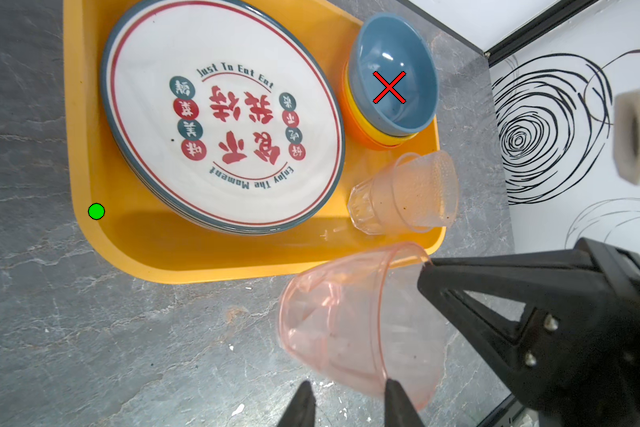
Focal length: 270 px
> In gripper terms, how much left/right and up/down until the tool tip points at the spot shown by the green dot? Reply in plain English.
About 0.148m left and 0.031m up.
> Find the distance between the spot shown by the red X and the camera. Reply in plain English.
It's roughly 0.322m from the lens.
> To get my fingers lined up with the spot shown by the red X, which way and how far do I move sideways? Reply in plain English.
Something like 0.051m right.
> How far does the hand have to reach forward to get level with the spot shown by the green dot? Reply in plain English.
Approx. 0.088m.
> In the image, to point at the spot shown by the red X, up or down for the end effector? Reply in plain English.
Up.
